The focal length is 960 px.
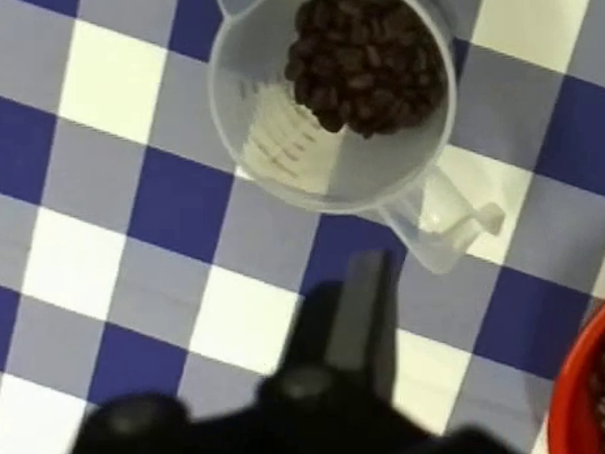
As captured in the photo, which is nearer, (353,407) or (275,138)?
(353,407)

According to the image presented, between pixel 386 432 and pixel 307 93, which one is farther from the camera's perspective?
pixel 307 93

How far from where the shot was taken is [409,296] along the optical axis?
0.417 m

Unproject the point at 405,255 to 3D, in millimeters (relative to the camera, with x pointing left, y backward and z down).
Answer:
(-45, -411, 12)

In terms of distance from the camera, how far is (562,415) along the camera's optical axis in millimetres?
354

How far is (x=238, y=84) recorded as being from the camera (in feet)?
1.116

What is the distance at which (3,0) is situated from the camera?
0.426 meters

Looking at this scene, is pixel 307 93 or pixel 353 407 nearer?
pixel 353 407

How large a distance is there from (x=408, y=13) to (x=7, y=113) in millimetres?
183

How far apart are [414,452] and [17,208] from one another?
38.0 centimetres

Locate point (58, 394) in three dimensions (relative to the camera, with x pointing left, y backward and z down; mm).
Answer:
(110, -478, 77)

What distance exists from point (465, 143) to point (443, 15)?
0.053 m

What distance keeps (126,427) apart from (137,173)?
0.329m

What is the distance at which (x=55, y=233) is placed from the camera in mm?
453

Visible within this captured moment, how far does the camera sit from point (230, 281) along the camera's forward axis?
437mm

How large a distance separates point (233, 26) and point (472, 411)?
0.683 ft

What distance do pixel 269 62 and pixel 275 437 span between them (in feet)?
0.895

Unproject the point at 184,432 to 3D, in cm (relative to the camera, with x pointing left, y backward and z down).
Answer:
(1.3, -11.3, 2.3)

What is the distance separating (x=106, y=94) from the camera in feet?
1.398

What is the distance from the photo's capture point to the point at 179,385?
0.459m

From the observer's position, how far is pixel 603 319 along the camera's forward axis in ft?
1.110
